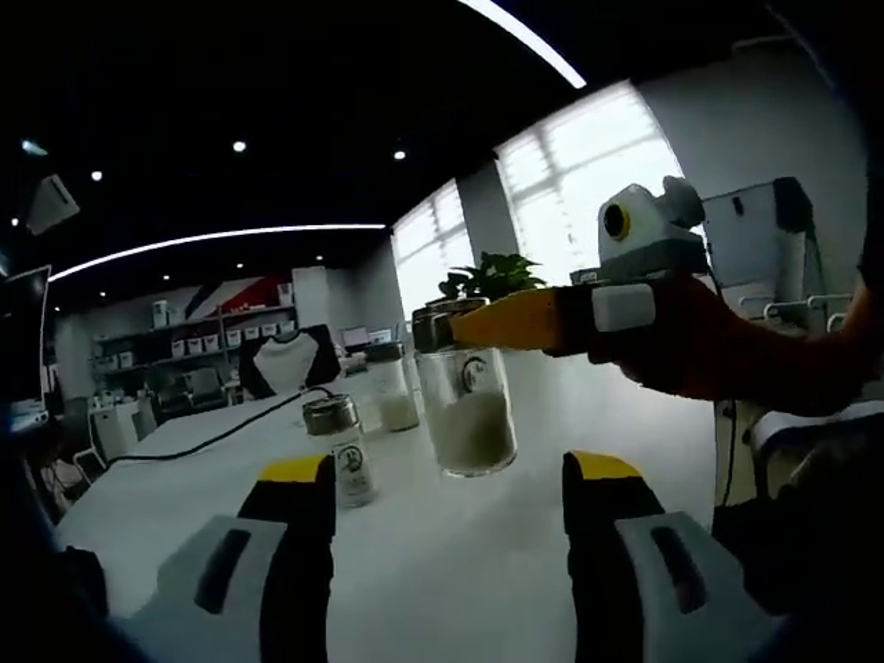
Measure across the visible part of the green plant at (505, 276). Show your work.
Physical span ≈ 33.1 cm
Opposite edges: (448, 275), (539, 278)
Span in the image = sqrt((539 - 448)^2 + (278 - 275)^2) = 91 px
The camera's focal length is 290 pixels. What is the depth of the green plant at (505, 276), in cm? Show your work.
Depth = focal length * physical span / span in the image = 290 * 33.1 / 91 = 105.5 cm
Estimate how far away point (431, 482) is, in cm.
22.1
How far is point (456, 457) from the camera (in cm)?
13.0
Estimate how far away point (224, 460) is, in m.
0.30
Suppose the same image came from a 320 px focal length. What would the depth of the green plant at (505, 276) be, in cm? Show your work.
Depth = focal length * physical span / span in the image = 320 * 33.1 / 91 = 116.4 cm
